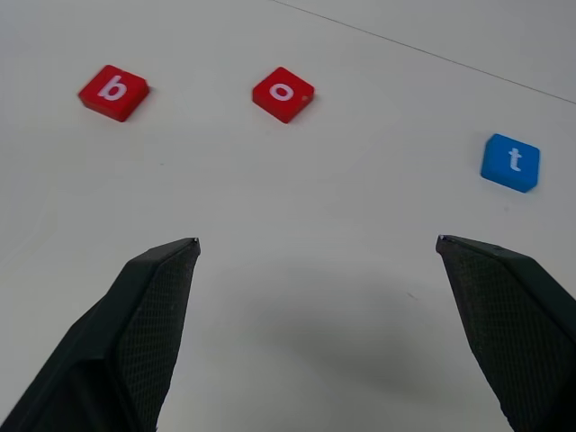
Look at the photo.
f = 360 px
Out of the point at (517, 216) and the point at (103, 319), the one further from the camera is the point at (517, 216).
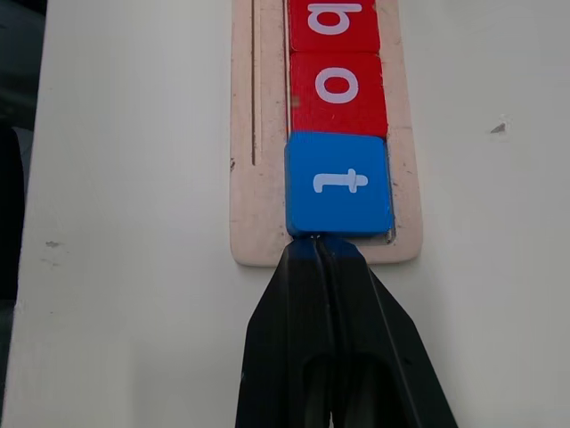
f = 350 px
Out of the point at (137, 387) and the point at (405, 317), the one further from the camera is the point at (137, 387).
